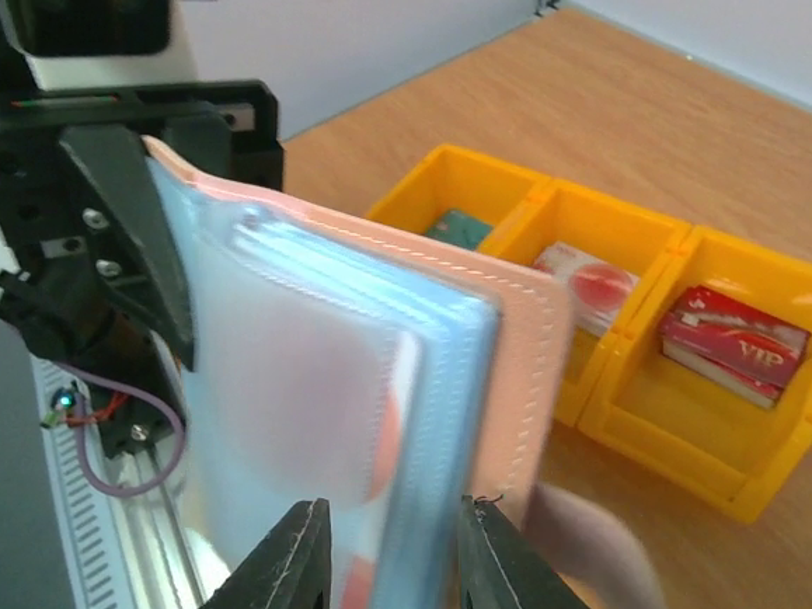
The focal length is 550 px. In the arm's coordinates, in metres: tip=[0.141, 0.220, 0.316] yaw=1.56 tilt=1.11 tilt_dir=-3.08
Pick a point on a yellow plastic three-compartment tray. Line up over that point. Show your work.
Yellow plastic three-compartment tray: at (728, 449)
Where the gripper would land: (402, 547)
Gap right in the picture ≈ 0.196 m
Gap up in the picture ≈ 0.141 m
Picture right, in the arm's axes = (cos(yaw), sin(yaw)) = (cos(1.56), sin(1.56)) = (0.011, 1.000)
Picture up, in the arm's axes = (-sin(yaw), cos(yaw)) = (-1.000, 0.011)
Move = gap right × picture right + gap up × picture up = 0.196 × (0.011, 1.000) + 0.141 × (-1.000, 0.011) = (-0.139, 0.198) m
Goal = tip + move = (0.141, 0.220) + (-0.139, 0.198) = (0.002, 0.418) m
Distance to move = √((-0.139)² + 0.198²) = 0.242 m
Lined up before the move (within 0.02 m)? 0.242 ≥ 0.02, so no
